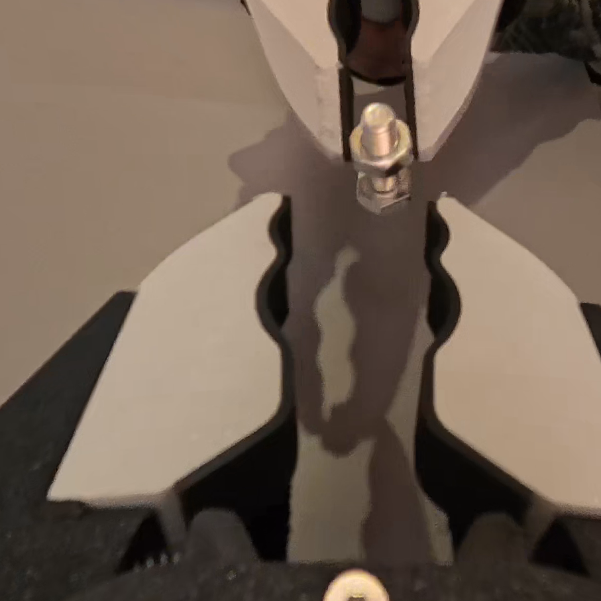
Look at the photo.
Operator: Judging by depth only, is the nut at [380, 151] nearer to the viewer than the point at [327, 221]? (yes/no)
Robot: Yes.
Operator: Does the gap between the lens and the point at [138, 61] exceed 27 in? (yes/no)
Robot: No.
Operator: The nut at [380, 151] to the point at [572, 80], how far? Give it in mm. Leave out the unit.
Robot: 306
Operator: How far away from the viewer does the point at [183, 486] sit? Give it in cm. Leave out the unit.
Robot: 6.8
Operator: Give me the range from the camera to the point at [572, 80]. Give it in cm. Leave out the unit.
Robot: 33.5
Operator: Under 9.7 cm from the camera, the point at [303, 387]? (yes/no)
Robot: No.
